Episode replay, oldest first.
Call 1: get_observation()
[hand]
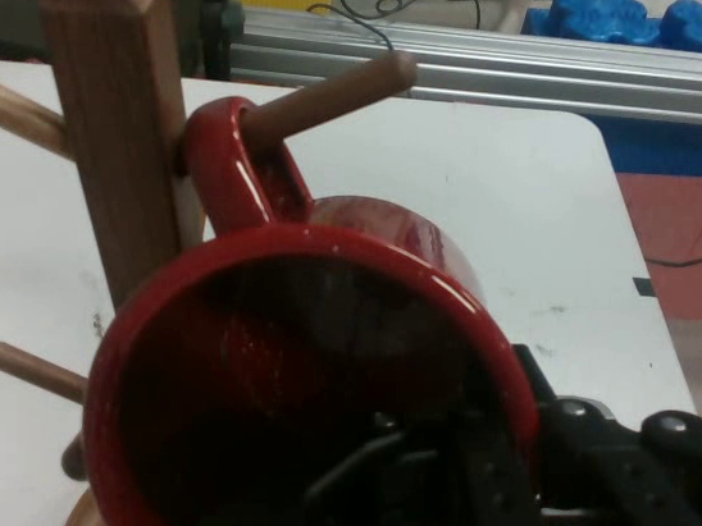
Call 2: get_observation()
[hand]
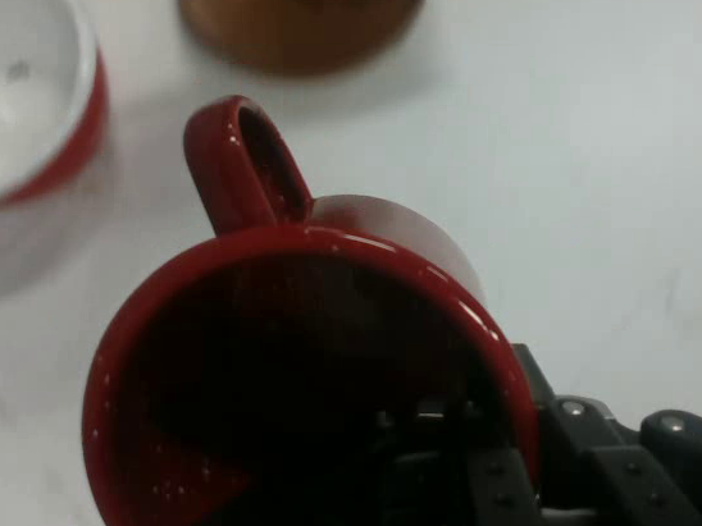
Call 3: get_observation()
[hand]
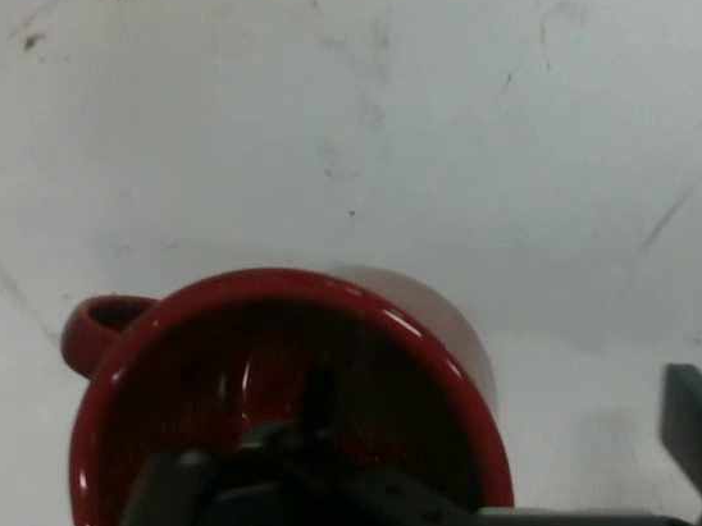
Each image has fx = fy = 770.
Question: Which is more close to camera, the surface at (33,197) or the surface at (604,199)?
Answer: the surface at (604,199)

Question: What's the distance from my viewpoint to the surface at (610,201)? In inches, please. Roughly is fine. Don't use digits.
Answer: nine inches

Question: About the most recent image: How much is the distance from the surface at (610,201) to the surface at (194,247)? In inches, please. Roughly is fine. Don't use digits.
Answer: five inches

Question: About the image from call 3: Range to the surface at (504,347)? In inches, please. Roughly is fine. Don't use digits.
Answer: nine inches

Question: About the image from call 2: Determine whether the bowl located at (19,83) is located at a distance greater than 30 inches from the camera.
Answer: nope

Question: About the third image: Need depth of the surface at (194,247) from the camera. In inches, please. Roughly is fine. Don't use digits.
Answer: ten inches

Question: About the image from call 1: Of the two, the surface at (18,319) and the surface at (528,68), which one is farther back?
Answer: the surface at (528,68)

